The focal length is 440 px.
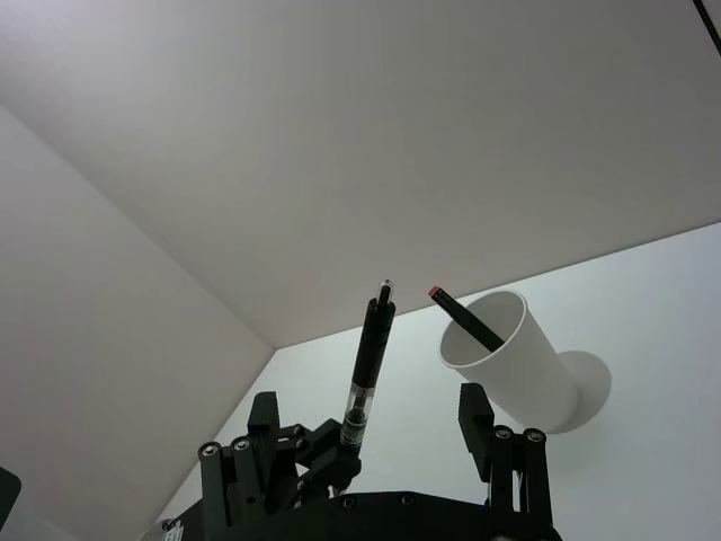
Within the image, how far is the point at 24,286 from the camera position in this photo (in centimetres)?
74.2

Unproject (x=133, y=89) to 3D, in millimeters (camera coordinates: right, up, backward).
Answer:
(-342, 270, -654)

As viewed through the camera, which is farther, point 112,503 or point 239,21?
point 112,503

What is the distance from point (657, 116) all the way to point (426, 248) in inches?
12.73

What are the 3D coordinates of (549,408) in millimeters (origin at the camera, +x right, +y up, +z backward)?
(172, -127, -405)

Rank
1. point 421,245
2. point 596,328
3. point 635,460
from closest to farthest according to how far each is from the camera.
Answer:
point 635,460, point 596,328, point 421,245

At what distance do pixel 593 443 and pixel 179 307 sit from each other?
0.767 m

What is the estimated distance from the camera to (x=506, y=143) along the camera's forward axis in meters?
0.518

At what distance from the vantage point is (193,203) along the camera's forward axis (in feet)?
2.588

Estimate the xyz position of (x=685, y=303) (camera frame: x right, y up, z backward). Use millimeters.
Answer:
(318, -33, -432)

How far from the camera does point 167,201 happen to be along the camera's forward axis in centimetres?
81.2

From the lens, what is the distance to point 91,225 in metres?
0.830

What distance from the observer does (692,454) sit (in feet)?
1.140

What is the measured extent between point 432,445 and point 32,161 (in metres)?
0.838

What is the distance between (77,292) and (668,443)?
881mm

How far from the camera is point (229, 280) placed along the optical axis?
0.891 m

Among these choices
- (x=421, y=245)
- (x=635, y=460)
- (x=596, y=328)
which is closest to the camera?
(x=635, y=460)

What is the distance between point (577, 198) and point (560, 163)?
5.0 cm

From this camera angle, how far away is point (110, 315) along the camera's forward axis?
0.813 metres

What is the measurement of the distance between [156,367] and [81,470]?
0.198 metres

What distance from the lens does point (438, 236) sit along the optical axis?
0.636 meters

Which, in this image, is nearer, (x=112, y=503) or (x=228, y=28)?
(x=228, y=28)

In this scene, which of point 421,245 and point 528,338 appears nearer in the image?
point 528,338
